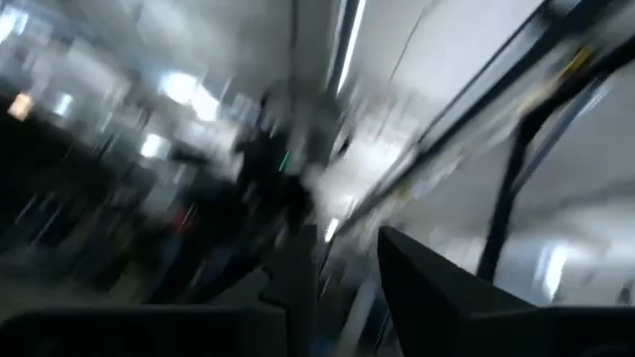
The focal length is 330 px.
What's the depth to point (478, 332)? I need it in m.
0.051
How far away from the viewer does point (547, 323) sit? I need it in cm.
3.7
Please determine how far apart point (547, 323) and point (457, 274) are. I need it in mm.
33
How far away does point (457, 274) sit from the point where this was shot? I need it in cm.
7.0
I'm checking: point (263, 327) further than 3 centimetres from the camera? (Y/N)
Y
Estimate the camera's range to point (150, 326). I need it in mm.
34
